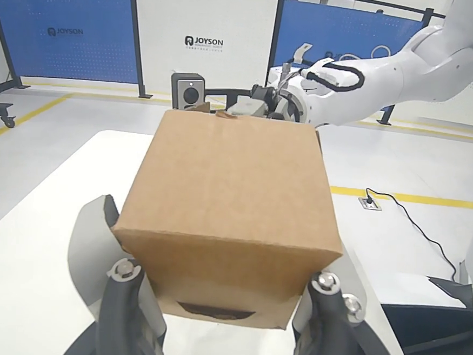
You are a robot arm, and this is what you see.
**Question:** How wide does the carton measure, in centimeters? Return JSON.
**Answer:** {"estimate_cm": 7.3}

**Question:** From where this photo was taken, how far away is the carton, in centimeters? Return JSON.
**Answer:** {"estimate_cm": 9.1}

